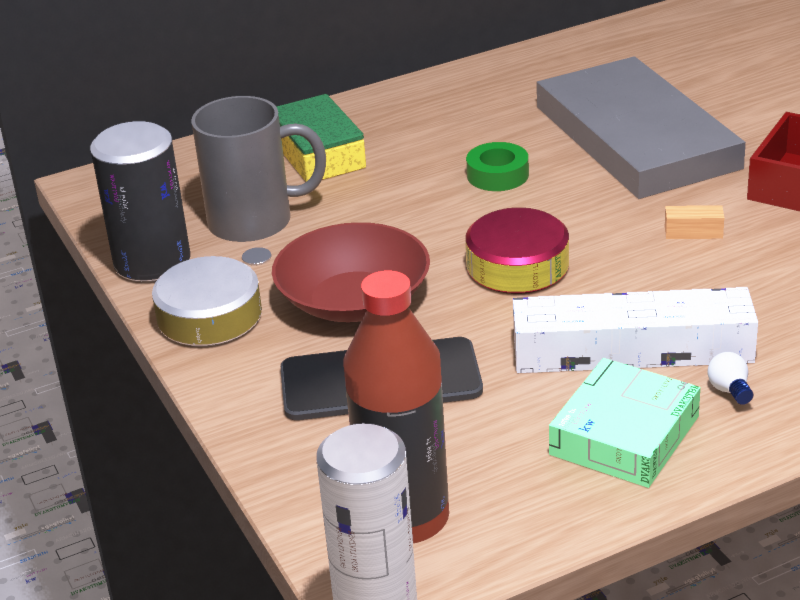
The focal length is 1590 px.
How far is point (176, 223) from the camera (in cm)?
131.9
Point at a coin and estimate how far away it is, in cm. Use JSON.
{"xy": [256, 256], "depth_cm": 135.6}
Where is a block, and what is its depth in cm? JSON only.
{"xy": [694, 222], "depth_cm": 133.0}
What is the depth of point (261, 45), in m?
1.580
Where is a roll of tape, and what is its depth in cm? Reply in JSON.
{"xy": [497, 166], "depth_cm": 142.1}
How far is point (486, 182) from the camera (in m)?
1.420
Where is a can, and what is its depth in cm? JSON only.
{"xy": [517, 250], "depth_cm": 127.8}
